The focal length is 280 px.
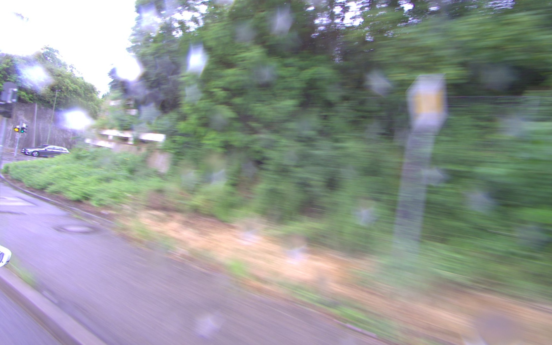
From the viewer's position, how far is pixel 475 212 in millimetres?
4379

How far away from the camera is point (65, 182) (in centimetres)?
836

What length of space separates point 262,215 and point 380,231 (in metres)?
2.46

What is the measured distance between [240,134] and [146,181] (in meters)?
3.17

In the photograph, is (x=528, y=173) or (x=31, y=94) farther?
(x=31, y=94)

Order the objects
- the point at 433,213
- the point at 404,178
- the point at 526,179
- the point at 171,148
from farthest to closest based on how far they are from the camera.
the point at 171,148 > the point at 404,178 > the point at 433,213 > the point at 526,179

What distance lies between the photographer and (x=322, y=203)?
5.61 m

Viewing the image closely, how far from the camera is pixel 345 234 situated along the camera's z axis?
4572mm

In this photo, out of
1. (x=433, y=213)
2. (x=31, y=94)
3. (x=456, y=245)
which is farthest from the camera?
(x=31, y=94)

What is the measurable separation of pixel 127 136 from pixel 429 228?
1206 centimetres

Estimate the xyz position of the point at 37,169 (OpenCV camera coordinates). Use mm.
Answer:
(-9265, -393, 10973)

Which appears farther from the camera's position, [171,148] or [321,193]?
[171,148]

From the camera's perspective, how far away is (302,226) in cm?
522

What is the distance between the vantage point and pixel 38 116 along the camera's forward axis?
35.5 meters

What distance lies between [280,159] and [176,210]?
2.76 meters

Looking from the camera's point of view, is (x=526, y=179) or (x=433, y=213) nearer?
(x=526, y=179)

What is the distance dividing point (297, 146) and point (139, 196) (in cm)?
417

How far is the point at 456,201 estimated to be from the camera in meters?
4.55

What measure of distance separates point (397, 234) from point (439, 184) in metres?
1.14

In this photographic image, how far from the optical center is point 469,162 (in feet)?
15.4

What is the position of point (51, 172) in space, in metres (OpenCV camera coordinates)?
(-7.56, -0.27, 9.48)

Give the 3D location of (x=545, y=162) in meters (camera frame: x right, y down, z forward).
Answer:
(3.33, -0.21, 3.52)

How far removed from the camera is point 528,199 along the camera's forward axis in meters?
3.63
